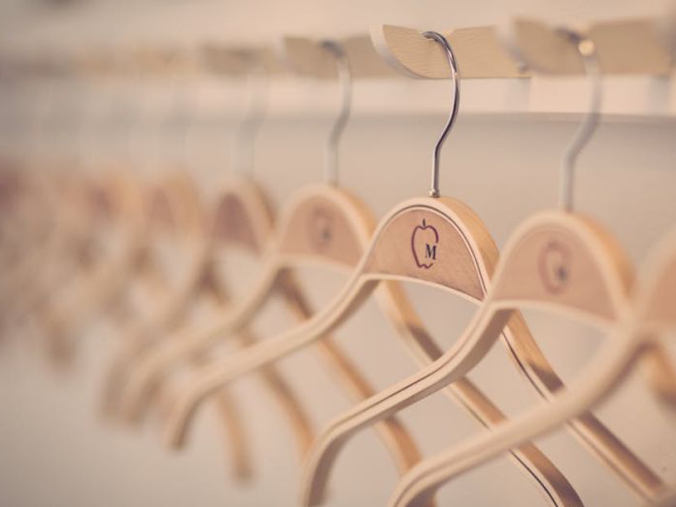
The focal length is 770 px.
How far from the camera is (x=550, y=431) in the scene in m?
0.45

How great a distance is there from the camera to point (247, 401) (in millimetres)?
1104

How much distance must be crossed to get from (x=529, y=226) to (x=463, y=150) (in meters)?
0.33

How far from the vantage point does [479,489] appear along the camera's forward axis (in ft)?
2.62

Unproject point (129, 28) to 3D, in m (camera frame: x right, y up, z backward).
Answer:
(-0.32, 0.35, -1.22)

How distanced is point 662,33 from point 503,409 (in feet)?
1.49

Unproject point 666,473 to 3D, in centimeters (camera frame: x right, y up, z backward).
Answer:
(28, -19, -64)

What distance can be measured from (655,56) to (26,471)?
1326mm

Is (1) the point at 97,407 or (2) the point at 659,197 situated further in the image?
(1) the point at 97,407

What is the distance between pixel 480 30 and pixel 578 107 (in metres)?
0.13

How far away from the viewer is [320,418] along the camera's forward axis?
100cm

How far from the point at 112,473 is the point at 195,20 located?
74 centimetres

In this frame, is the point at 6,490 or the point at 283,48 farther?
the point at 6,490

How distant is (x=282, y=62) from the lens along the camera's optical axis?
2.25ft

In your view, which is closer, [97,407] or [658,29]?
[658,29]

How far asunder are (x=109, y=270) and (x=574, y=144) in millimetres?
723

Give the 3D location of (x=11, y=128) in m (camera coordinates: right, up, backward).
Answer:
(-0.61, 0.24, -1.49)

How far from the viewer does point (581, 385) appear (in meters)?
0.44

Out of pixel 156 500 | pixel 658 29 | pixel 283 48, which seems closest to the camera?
pixel 658 29

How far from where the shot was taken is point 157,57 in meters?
0.98

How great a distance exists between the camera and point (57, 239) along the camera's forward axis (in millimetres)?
1187

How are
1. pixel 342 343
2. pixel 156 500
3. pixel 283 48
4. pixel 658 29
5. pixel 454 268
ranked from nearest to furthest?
pixel 658 29 < pixel 454 268 < pixel 283 48 < pixel 342 343 < pixel 156 500

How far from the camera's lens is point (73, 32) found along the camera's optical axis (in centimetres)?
135
